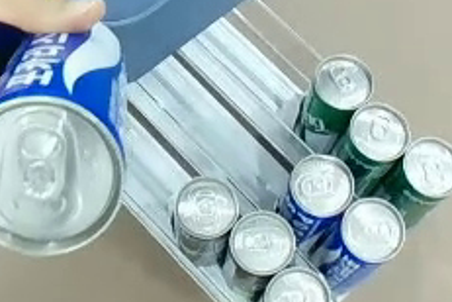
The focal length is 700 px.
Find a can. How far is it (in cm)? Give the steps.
Pixel: (370, 234)
Endpoints: (338, 224), (380, 266)
Size in the image = √((380 - 338)² + (266 - 224)²) = 59 px
True size ≈ 4.7 cm
Depth = focal length × true size / size in the image = 700 × 4.7 / 59 = 55.8 cm
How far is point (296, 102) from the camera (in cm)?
71.8
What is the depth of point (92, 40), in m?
0.284
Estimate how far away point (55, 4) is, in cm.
28.9
